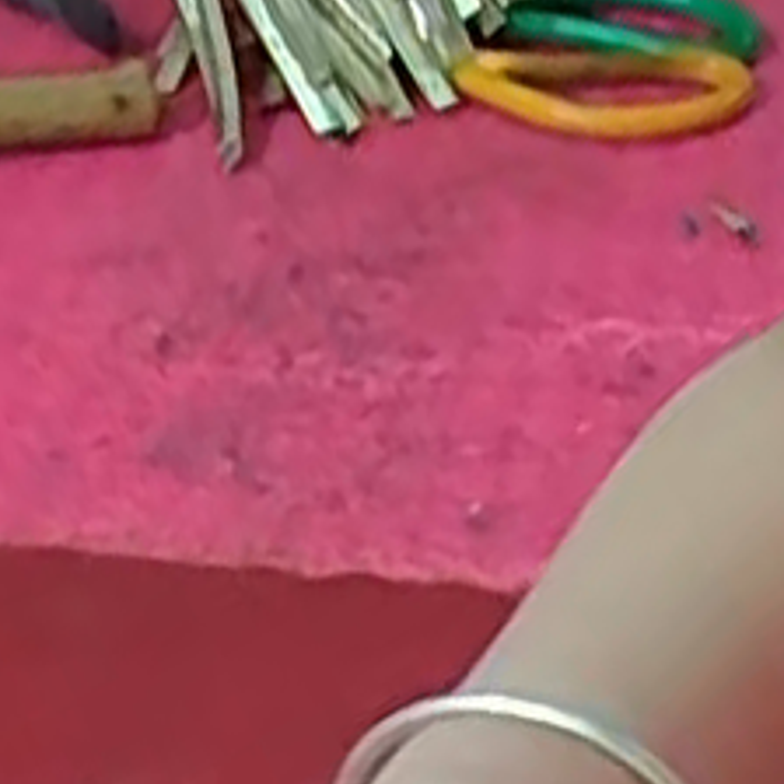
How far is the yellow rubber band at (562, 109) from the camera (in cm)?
67.3
